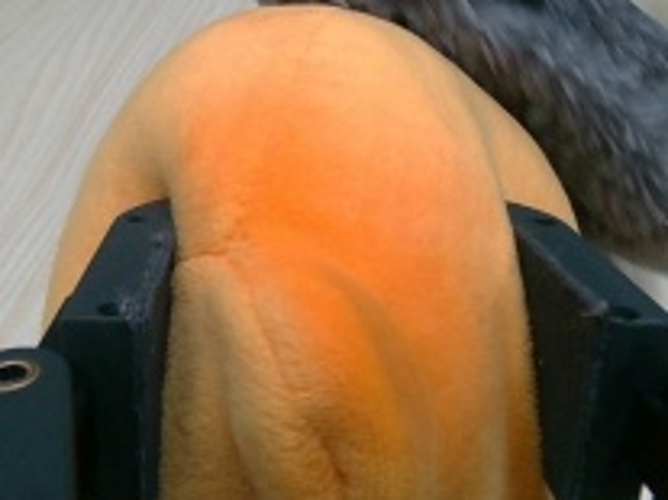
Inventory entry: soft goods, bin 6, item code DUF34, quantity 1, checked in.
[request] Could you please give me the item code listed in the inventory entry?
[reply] DUF34
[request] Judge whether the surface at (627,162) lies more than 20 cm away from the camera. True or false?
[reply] false
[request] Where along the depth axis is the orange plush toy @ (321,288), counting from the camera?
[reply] Close to 8.1 cm.
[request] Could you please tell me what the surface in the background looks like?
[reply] Pale, with a wood-grain look
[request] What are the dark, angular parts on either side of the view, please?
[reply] The gripper's jaws
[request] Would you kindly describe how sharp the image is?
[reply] Slightly blurry and low-resolution
